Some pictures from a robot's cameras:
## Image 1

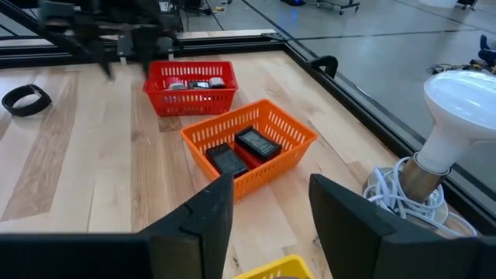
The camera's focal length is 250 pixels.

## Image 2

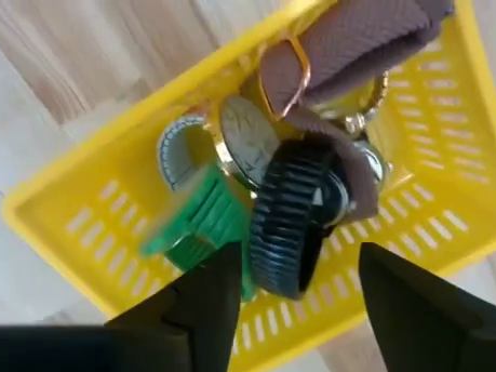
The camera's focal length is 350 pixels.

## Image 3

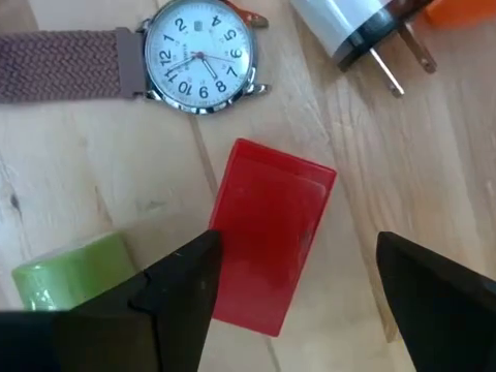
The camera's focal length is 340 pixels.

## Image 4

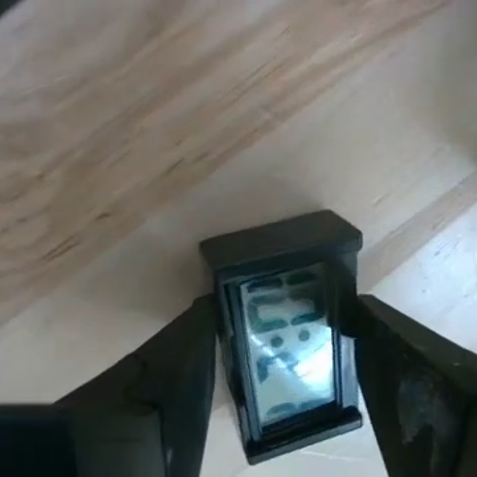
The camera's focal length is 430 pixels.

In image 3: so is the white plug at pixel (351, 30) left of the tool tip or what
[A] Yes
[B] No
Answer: [B]
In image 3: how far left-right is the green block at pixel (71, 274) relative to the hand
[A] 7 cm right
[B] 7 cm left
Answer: [B]
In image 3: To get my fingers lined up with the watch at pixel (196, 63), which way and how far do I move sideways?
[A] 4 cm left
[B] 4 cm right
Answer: [A]
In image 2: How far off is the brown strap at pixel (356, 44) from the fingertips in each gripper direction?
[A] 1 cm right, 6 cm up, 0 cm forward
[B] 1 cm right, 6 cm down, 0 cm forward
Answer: [A]
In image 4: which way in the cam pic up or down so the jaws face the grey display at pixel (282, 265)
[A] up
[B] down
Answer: [A]
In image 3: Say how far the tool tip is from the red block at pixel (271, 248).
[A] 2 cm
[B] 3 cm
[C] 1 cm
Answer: [C]
